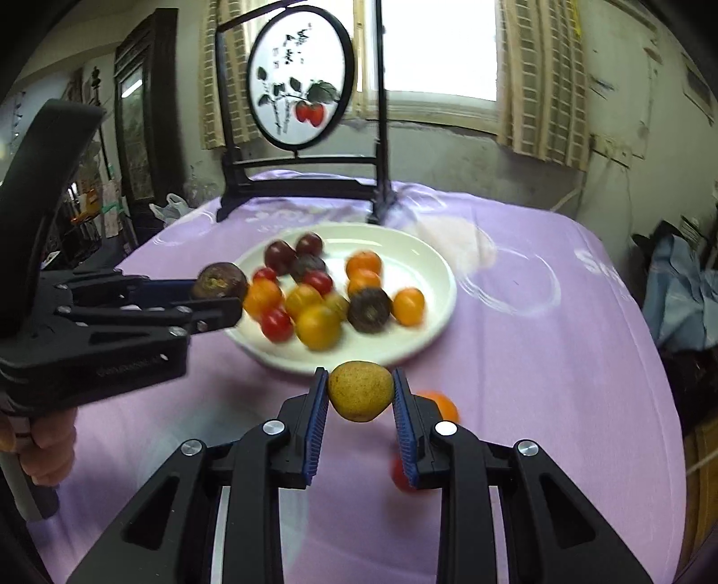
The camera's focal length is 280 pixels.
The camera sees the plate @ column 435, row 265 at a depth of 31 cm.
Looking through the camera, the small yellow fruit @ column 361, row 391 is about 10 cm away.
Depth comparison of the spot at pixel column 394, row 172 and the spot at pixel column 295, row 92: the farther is the spot at pixel column 394, row 172.
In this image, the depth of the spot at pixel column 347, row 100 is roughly 33 cm.
